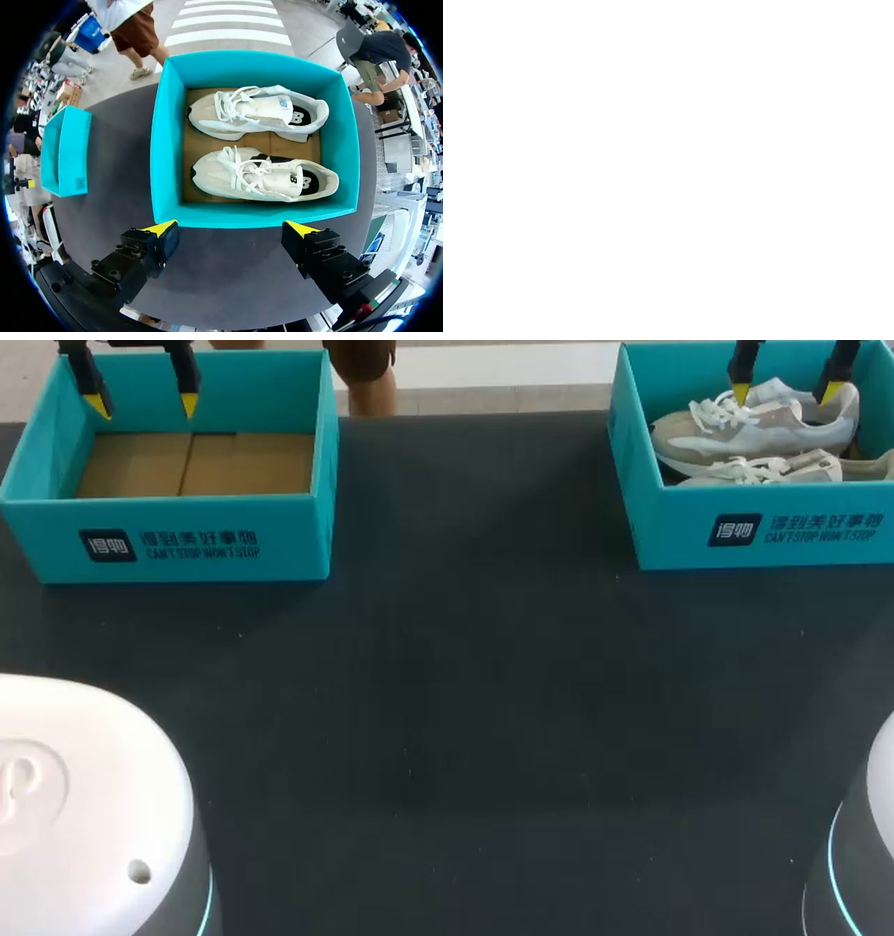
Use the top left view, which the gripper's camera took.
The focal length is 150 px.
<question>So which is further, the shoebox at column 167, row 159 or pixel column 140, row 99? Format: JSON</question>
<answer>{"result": "pixel column 140, row 99"}</answer>
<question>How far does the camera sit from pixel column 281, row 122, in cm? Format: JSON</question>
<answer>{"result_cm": 22.0}</answer>
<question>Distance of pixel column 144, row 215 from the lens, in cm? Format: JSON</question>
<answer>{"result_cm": 33.8}</answer>
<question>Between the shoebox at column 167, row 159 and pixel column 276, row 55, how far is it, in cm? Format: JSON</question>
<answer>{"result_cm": 28.0}</answer>
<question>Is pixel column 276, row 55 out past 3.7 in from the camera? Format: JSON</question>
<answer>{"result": true}</answer>
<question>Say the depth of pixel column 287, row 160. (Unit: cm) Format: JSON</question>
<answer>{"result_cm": 25.1}</answer>
